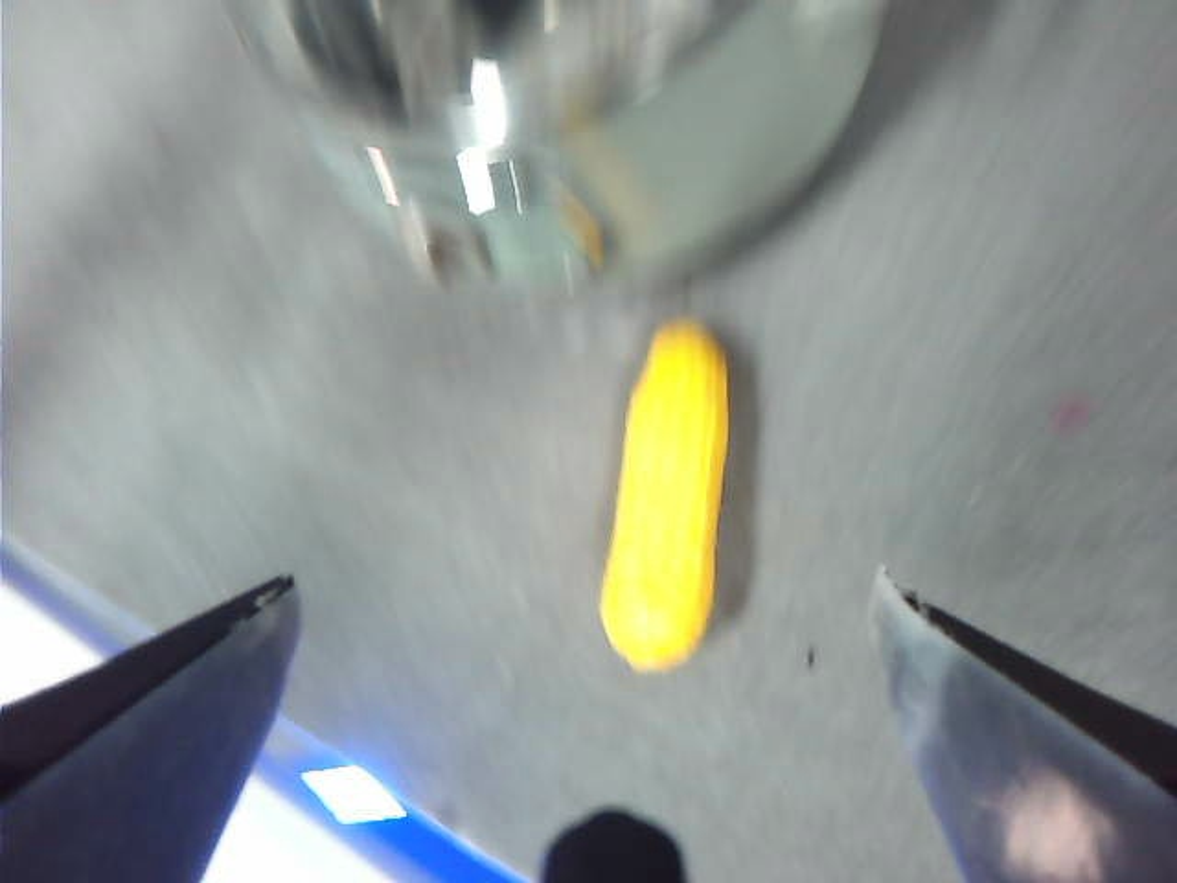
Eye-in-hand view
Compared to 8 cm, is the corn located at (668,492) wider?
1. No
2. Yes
1
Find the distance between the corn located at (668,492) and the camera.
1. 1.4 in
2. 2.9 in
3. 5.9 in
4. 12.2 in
4
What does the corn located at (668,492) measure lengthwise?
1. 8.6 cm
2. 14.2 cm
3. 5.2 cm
2
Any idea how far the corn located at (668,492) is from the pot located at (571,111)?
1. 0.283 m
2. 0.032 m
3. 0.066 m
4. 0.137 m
4
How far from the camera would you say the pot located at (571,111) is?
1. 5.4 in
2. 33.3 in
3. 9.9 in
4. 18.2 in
3
